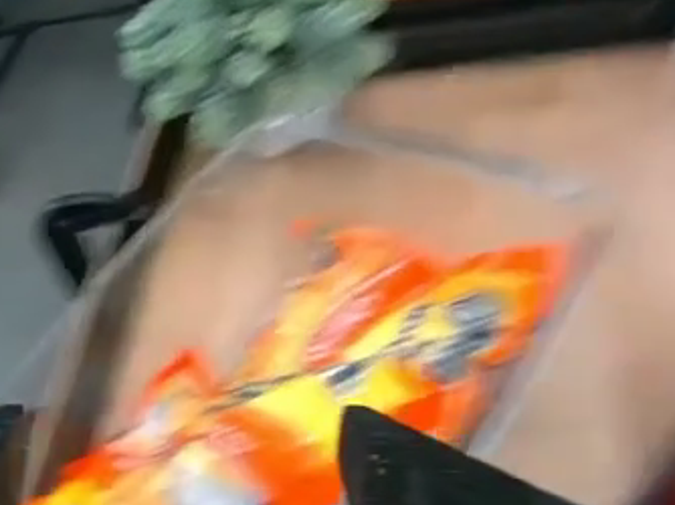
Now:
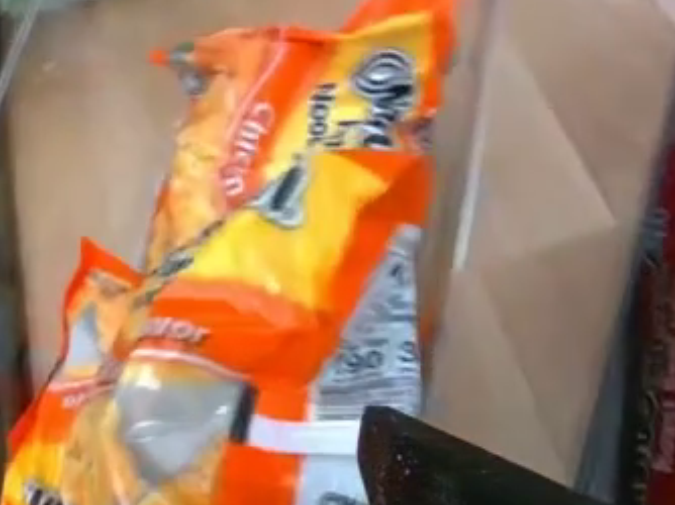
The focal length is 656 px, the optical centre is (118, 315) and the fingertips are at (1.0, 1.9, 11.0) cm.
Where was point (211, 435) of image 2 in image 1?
out of view
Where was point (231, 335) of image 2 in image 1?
[266, 460]
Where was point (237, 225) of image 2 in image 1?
[303, 383]
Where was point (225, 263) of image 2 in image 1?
[283, 407]
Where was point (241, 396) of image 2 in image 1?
out of view
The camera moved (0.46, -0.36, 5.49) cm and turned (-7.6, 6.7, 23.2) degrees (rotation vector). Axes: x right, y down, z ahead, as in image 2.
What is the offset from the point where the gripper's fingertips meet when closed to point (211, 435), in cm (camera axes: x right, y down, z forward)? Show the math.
Same point in image 1: out of view, so can't triangulate
Estimated depth ~ 14.4 cm
Right of the camera = (x - centre x) * depth / focal length = (211 - 118) * 14.4 / 656 = 2.0 cm
Down from the camera = (y - centre y) * depth / focal length = (435 - 315) * 14.4 / 656 = 2.6 cm
From the fingertips = (right, down, depth) - fingertips = (2.0, 2.6, 14.4) - (1.0, 1.9, 11.0) = (1.0, 0.7, 3.4) cm
Is that point where the fingertips would close? no
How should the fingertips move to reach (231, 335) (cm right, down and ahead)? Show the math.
Same point in image 1: (266, 460)
Lens distortion: small, but the point shifts too little to triangulate reliably
Estimated depth ~ 14.6 cm
Right of the camera = (x - centre x) * depth / focal length = (231 - 118) * 14.6 / 656 = 2.5 cm
Down from the camera = (y - centre y) * depth / focal length = (335 - 315) * 14.6 / 656 = 0.4 cm
From the fingertips = (right, down, depth) - fingertips = (2.5, 0.4, 14.6) - (1.0, 1.9, 11.0) = (1.5, -1.5, 3.6) cm
Is that point where the fingertips would close? no
